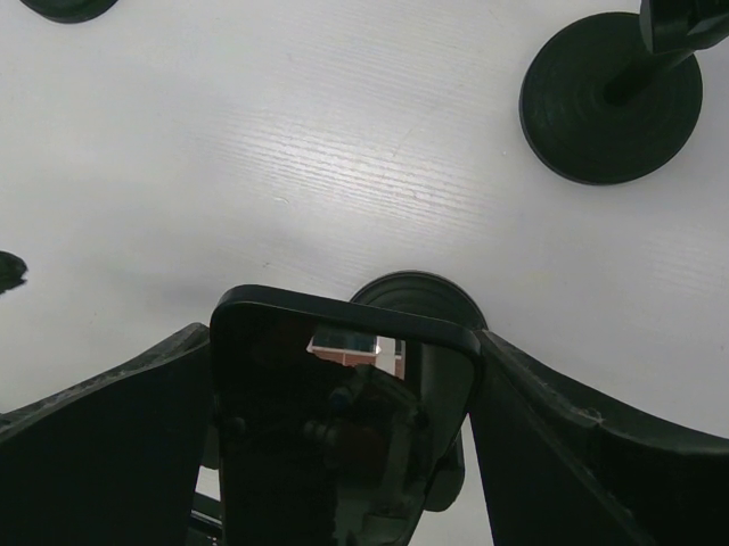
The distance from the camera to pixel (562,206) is 34.4 cm.
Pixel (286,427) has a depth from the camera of 14.4 cm.
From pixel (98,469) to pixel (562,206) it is 33.3 cm.
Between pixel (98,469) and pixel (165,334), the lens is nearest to pixel (98,469).
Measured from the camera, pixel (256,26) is 36.2 cm away.
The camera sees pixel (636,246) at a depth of 34.0 cm.
